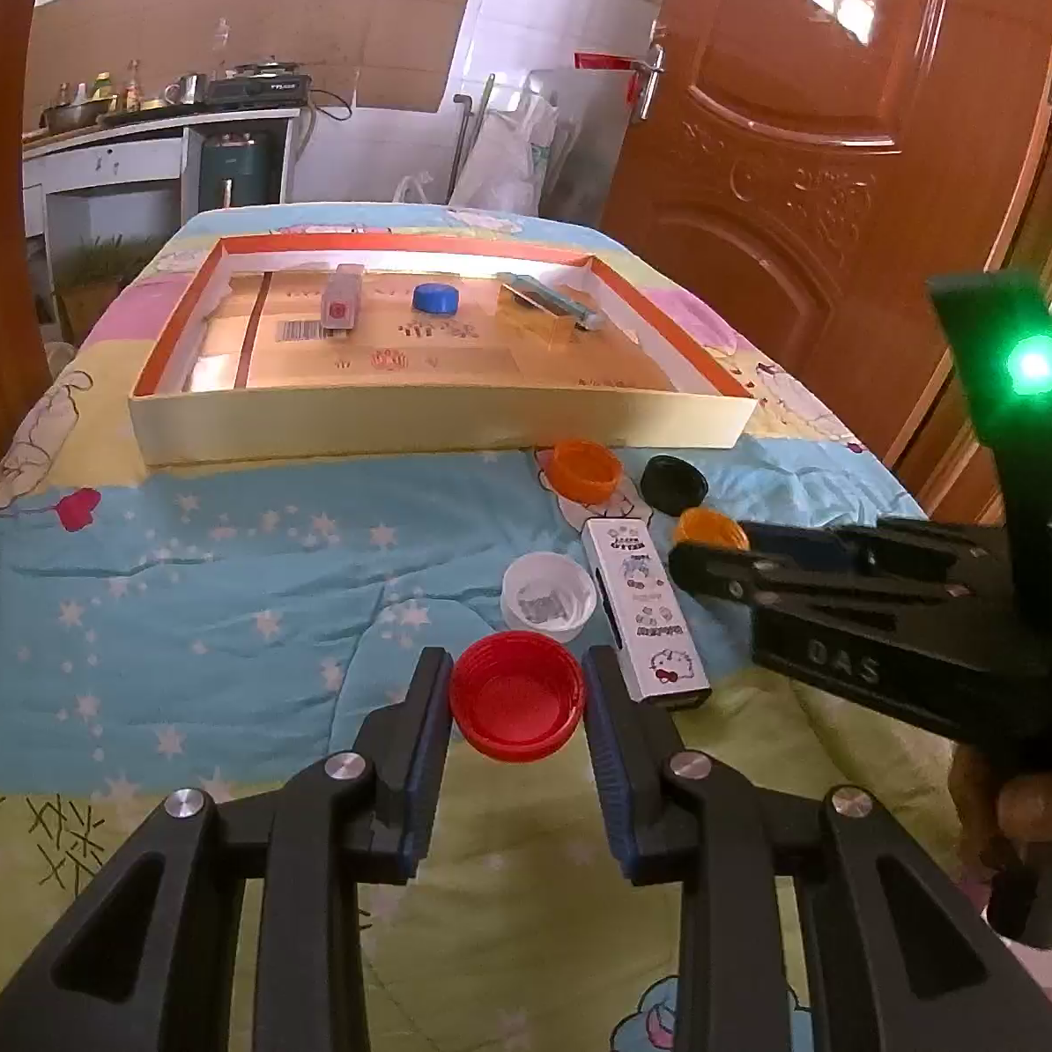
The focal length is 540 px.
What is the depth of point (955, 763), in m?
0.11
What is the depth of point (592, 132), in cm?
138.6
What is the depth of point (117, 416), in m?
0.20
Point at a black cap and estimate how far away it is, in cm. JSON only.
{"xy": [674, 485], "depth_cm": 23.3}
